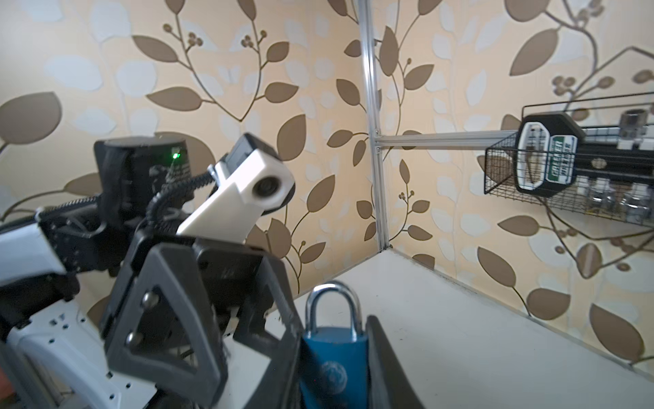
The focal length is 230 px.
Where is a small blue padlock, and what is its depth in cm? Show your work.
Pixel: (335, 354)
Edges: (304, 344), (367, 344)
Span in the image = 367 − 304 = 63 px
Real span ≈ 2.2 cm
Distance = focal length × real span / span in the image = 230 × 2.2 / 63 = 8.0 cm
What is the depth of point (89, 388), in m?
0.314
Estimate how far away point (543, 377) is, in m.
0.442
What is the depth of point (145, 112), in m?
0.536
